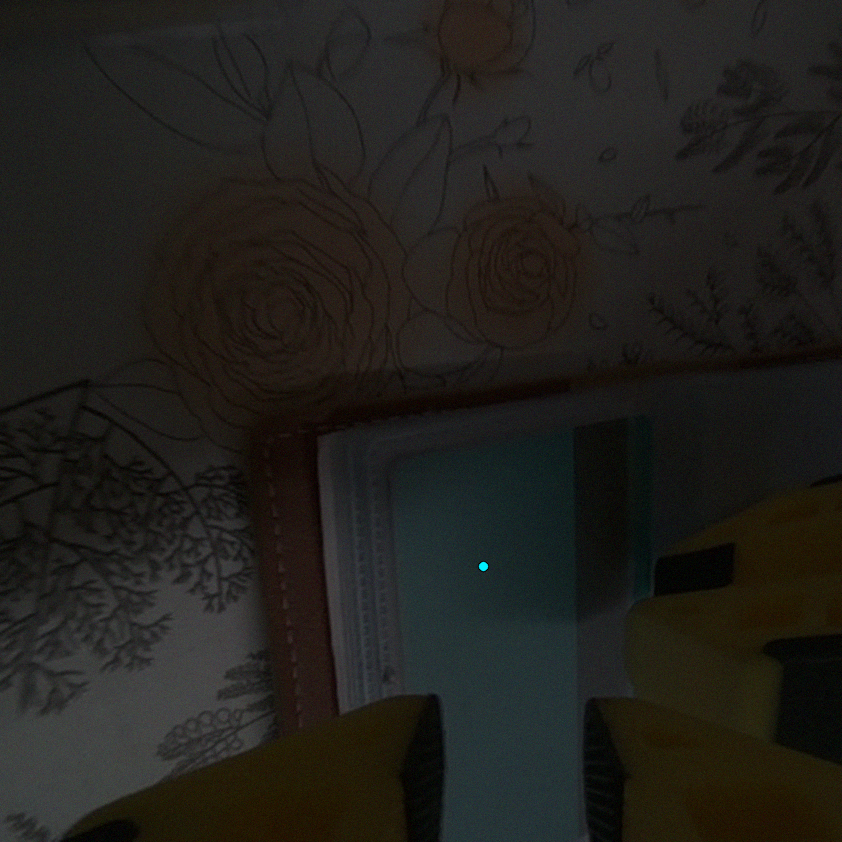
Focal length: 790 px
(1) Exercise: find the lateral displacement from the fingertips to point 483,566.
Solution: 0.5 cm left
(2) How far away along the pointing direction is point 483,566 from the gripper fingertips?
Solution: 4.3 cm
